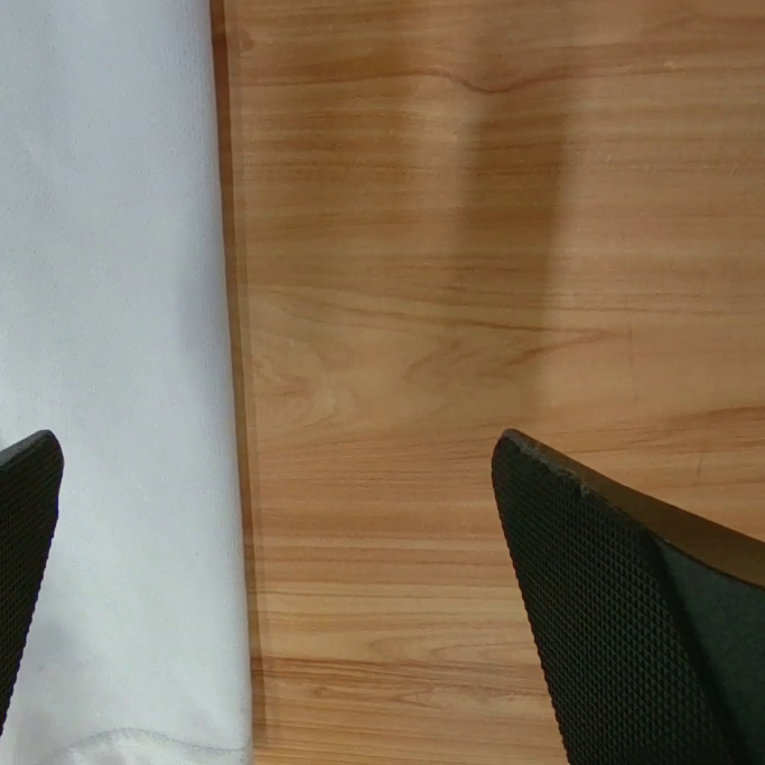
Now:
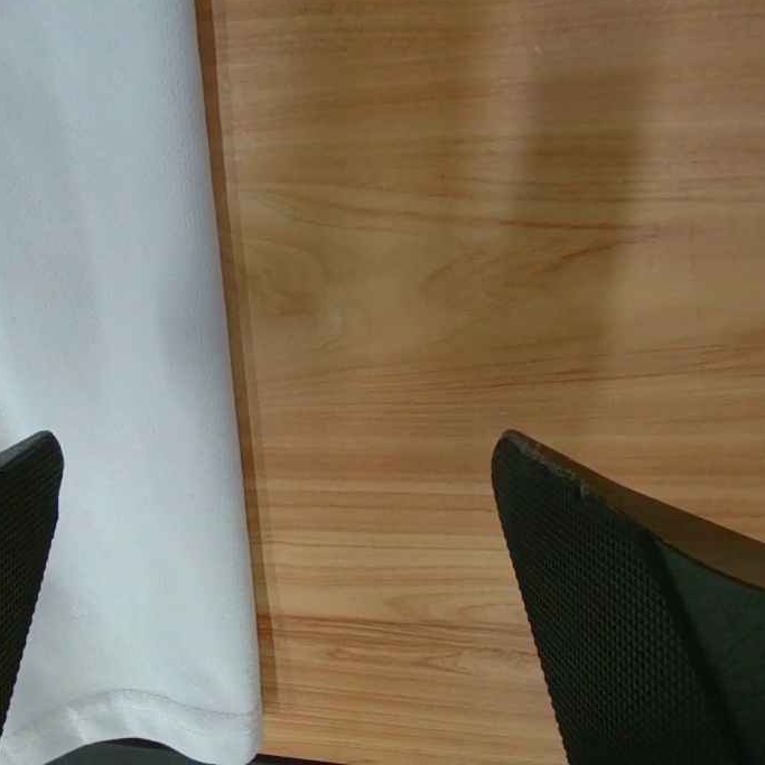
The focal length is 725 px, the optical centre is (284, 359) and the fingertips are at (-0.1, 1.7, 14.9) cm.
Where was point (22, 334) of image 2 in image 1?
[44, 405]
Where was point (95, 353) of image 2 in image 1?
[109, 420]
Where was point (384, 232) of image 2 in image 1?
[373, 328]
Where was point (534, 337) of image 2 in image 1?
[500, 418]
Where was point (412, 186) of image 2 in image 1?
[398, 292]
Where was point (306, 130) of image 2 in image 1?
[309, 243]
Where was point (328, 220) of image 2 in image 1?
[325, 317]
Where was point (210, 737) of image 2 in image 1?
out of view
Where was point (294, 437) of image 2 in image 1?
[288, 500]
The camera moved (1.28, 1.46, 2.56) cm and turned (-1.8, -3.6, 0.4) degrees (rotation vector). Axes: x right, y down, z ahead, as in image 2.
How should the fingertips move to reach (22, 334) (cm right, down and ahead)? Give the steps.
Same point in image 1: (44, 405)
Lens distortion: small
Without the rotation = (44, 405) rotated by (1.8, 3.6, -0.4) degrees = (94, 383)
Disparity in x = 94 - 22 = 72 px
Pixels from centre = 94 - 284 = -190 px
Depth = (focal length · move right - pixels from centre · move ahead) / disparity = (725 · 1.28 - (-190) · 2.56) / 72 = (928 - (-486.4)) / 72 = 1414.4 / 72 = 19.6 cm
Right of the camera = (x - centre x) · depth / focal length = (22 - 284) · 19.6 / 725 = -7.1 cm
Down from the camera = (y - centre y) · depth / focal length = (334 - 359) · 19.6 / 725 = -0.7 cm
Offset = (right, down, depth) - fingertips = (-7.1, -0.7, 19.6) - (-0.1, 1.7, 14.9) = (-7.0, -2.4, 4.7) cm
If I closed now, would that point be between the fingertips? no
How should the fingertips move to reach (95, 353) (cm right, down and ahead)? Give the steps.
Same point in image 1: (109, 420)
Lens distortion: small
Without the rotation = (109, 420) rotated by (1.8, 3.6, -0.4) degrees = (157, 398)
Disparity in x = 157 - 95 = 62 px
Pixels from centre = 157 - 284 = -127 px
Depth = (focal length · move right - pixels from centre · move ahead) / disparity = (725 · 1.28 - (-127) · 2.56) / 62 = (928 - (-325.12)) / 62 = 1253.12 / 62 = 20.2 cm
Right of the camera = (x - centre x) · depth / focal length = (95 - 284) · 20.2 / 725 = -5.3 cm
Down from the camera = (y - centre y) · depth / focal length = (353 - 359) · 20.2 / 725 = -0.2 cm
Offset = (right, down, depth) - fingertips = (-5.3, -0.2, 20.2) - (-0.1, 1.7, 14.9) = (-5.2, -1.9, 5.3) cm
If I closed now, would that point be between the fingertips? no
